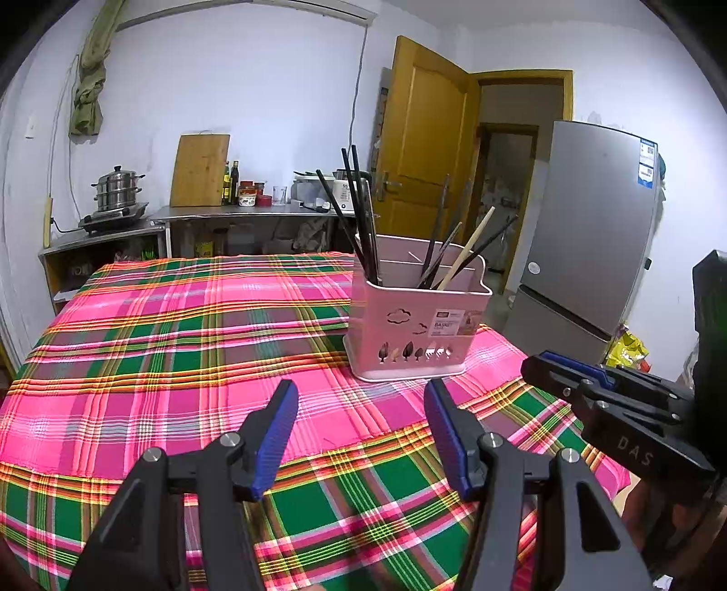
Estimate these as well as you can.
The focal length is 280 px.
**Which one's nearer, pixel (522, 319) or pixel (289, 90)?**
Pixel (522, 319)

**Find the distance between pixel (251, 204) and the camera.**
140.2 cm

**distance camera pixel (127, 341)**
27.4 cm

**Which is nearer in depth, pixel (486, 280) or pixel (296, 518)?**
Pixel (296, 518)

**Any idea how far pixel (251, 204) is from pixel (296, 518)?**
155.8 cm

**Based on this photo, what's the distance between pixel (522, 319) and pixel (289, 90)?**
181.9 cm

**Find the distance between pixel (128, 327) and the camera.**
30.0 cm

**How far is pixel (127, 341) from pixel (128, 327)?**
4.0 cm

